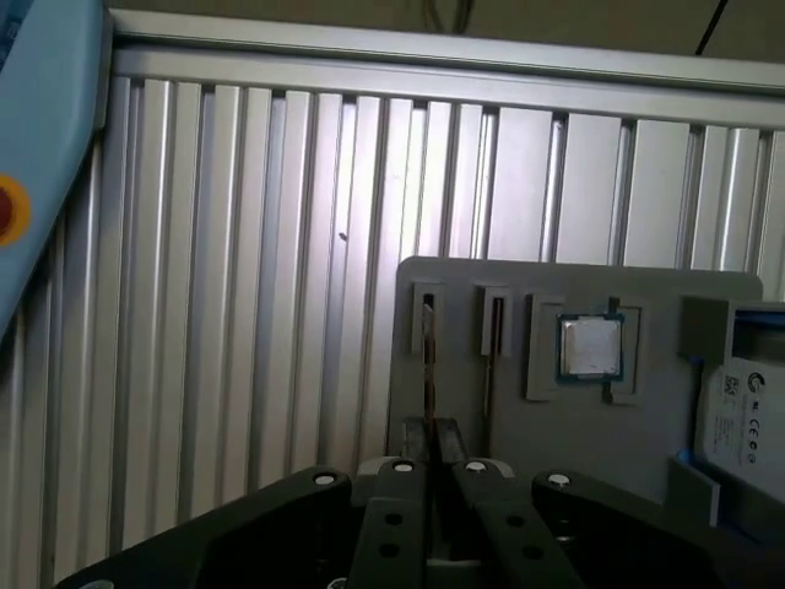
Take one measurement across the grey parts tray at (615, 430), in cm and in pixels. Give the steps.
Actual size: about 17.1 cm
Opposite edges: (391, 367), (695, 387)
Apparent size = sqrt((695 - 391)^2 + (387 - 367)^2) = 305 px
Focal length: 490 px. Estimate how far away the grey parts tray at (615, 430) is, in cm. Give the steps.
Depth = focal length * actual size / apparent size = 490 * 17.1 / 305 = 27.5 cm
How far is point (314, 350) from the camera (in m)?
0.279
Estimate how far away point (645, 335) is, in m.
0.259
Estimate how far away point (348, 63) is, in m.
0.273
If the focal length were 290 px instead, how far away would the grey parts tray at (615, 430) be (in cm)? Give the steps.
Depth = focal length * actual size / apparent size = 290 * 17.1 / 305 = 16.3 cm
